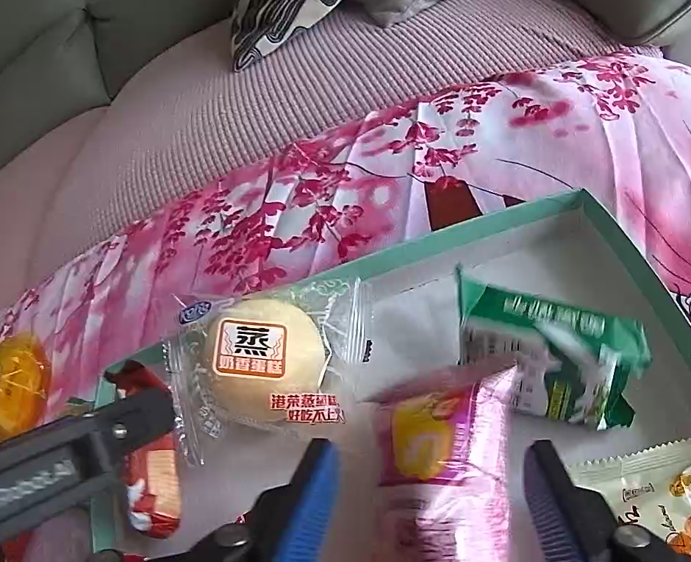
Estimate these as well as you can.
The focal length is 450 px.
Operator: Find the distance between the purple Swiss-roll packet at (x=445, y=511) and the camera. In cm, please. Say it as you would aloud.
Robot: twelve centimetres
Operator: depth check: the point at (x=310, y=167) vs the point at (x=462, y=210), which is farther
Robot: the point at (x=310, y=167)
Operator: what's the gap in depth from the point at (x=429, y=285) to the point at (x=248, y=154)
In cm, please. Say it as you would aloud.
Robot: fifteen centimetres
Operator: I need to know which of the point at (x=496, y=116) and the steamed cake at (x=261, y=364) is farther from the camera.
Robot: the point at (x=496, y=116)
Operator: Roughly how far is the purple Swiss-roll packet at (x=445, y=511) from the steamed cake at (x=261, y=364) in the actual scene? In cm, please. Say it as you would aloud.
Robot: nine centimetres
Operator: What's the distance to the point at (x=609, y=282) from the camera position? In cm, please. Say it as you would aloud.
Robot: nineteen centimetres
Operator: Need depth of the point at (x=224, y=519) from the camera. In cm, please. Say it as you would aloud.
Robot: nineteen centimetres
